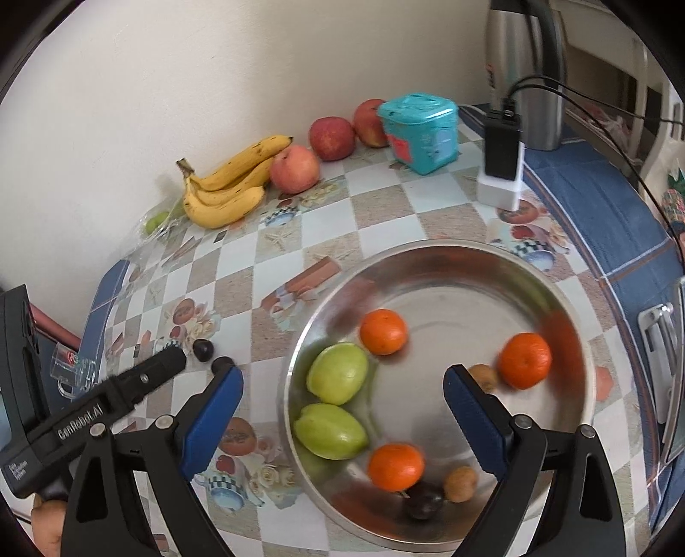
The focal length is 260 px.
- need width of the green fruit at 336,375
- 3.9 centimeters
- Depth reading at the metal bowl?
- 20.5 centimeters
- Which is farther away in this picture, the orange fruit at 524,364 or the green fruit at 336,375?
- the green fruit
